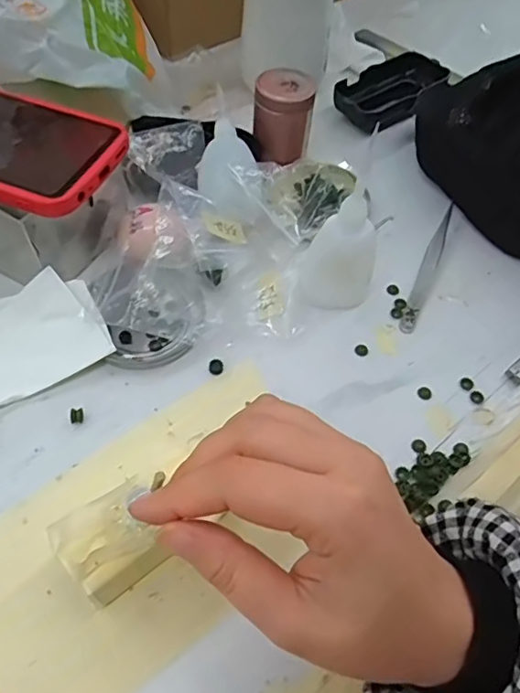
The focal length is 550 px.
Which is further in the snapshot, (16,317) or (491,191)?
(491,191)

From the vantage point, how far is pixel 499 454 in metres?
0.315

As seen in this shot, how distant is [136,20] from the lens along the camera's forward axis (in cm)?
43.2

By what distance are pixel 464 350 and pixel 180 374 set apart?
0.183m

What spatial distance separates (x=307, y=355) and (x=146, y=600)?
16.4 cm

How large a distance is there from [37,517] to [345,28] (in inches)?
21.19

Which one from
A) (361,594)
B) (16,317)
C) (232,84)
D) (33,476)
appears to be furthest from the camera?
(232,84)

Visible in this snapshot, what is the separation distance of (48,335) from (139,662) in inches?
7.27

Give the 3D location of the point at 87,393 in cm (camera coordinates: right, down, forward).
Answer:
(-10.1, 2.8, 32.5)

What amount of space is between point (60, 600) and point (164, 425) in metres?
0.101

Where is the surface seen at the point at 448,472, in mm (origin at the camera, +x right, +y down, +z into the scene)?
(104, 70, 308)

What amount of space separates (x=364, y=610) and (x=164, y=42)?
0.513 m

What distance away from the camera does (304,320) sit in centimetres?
35.8

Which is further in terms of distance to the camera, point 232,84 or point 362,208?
point 232,84

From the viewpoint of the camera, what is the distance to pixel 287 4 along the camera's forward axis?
1.405 feet

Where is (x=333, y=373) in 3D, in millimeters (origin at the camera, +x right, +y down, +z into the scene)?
(45, 17, 342)

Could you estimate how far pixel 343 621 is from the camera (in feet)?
0.609

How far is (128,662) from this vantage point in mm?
254

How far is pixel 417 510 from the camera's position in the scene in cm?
29.5

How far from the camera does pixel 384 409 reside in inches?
13.08

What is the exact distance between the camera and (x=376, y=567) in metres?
0.184

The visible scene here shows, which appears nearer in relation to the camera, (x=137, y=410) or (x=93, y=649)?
(x=93, y=649)

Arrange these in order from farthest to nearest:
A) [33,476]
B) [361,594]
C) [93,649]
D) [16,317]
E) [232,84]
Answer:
[232,84] > [16,317] > [33,476] > [93,649] > [361,594]
